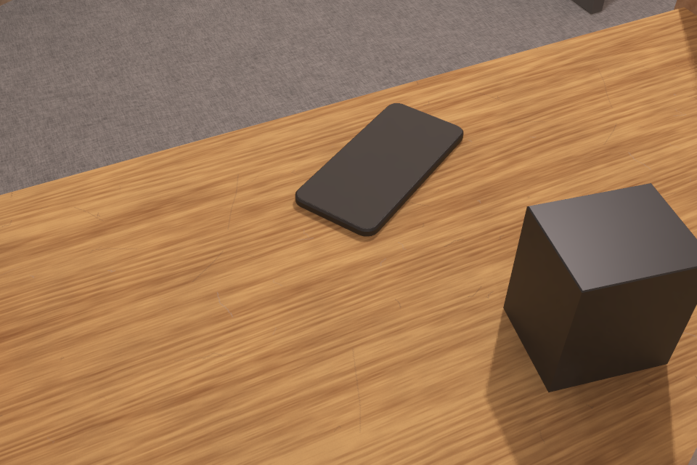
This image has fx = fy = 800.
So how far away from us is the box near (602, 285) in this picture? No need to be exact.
0.44 m.
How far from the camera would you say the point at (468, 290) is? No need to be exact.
0.57 m.
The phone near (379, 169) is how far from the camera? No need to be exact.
0.64 m.
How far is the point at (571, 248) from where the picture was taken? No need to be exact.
0.46 m.
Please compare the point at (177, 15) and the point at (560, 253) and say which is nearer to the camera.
The point at (560, 253).
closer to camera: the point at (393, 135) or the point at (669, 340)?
The point at (669, 340).
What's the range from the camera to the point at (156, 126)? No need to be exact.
1.67 m.
